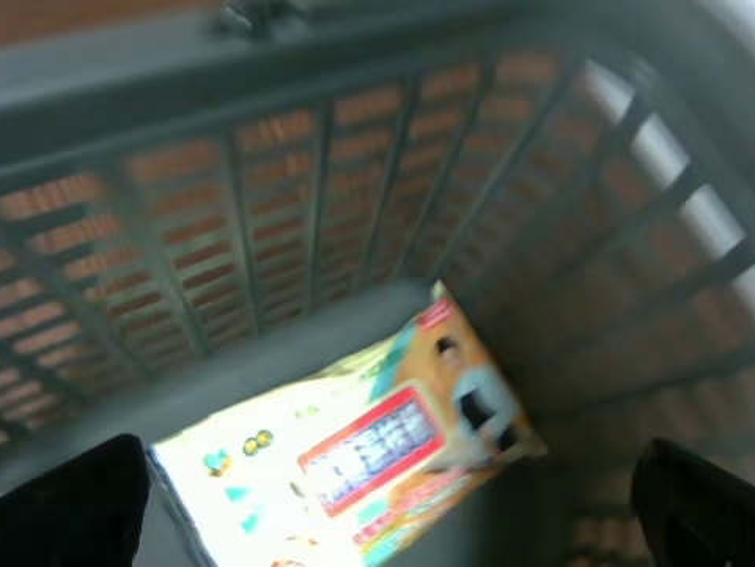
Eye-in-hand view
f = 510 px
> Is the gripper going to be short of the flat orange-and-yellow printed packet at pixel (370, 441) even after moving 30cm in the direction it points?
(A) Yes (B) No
(B) No
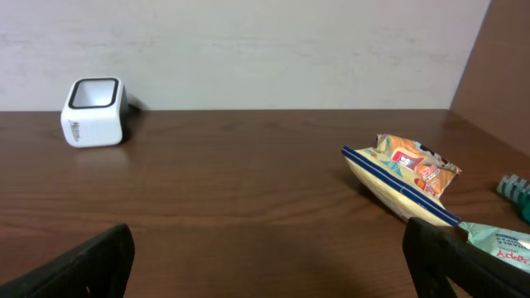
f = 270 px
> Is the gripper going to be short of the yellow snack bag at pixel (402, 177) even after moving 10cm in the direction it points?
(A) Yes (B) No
(A) Yes
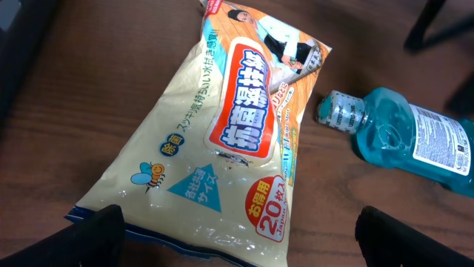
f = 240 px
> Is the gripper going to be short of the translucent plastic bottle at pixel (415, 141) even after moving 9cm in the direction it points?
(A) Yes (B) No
(A) Yes
